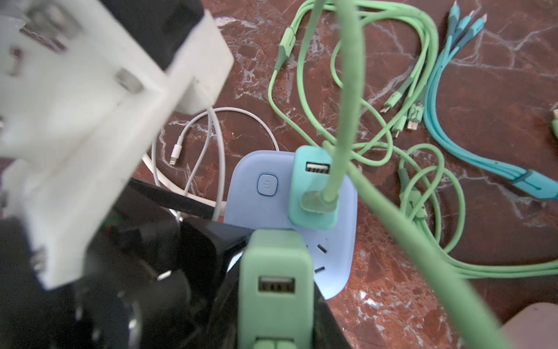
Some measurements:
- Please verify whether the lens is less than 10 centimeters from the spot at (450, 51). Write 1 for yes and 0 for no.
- 0
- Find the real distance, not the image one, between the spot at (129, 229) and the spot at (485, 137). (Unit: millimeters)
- 259 millimeters.
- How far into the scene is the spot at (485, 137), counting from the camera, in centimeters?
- 17.1 centimeters.
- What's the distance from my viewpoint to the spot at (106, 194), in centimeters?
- 5.1 centimeters.
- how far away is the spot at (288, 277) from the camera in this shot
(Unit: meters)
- 0.065 meters.
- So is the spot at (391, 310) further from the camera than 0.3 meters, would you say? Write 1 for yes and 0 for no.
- 0
